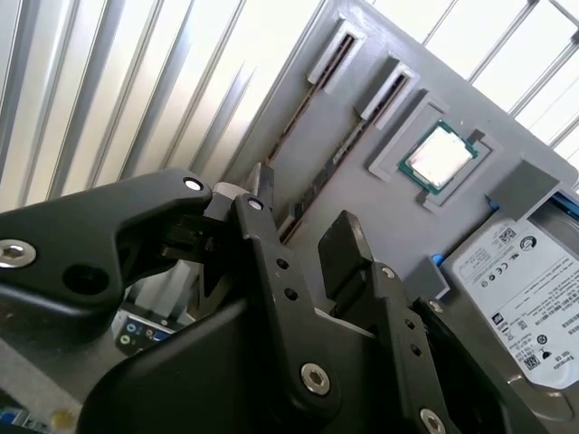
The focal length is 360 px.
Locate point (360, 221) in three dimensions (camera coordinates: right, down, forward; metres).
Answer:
(0.052, 0.004, 0.260)

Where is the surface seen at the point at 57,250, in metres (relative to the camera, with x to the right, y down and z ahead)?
(-0.040, 0.006, 0.062)

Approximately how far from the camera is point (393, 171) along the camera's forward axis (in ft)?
0.758

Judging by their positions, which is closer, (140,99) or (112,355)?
(112,355)

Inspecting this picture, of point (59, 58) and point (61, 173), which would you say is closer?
point (59, 58)

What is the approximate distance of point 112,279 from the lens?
0.063 m

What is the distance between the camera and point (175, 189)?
0.099 meters

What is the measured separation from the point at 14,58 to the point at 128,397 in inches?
9.70

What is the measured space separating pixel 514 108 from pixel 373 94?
101mm

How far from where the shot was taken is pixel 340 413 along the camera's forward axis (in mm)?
65

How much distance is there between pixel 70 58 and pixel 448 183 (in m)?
0.248

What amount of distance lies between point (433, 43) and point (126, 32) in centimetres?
18.0

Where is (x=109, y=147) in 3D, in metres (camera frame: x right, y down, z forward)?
(-0.120, -0.046, 0.239)

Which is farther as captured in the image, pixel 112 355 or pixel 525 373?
pixel 525 373

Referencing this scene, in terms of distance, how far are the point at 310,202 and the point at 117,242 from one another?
16.3 cm

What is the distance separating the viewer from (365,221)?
0.853 feet

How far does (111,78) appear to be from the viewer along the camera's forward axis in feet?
0.715

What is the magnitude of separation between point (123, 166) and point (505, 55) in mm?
253

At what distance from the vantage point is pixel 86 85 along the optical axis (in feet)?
0.722

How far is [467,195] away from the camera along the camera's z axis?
250 millimetres

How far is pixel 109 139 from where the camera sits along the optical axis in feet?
0.775

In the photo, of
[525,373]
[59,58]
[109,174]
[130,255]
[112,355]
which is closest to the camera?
[112,355]

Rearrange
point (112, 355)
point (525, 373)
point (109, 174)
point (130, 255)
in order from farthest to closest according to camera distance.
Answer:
1. point (109, 174)
2. point (525, 373)
3. point (130, 255)
4. point (112, 355)
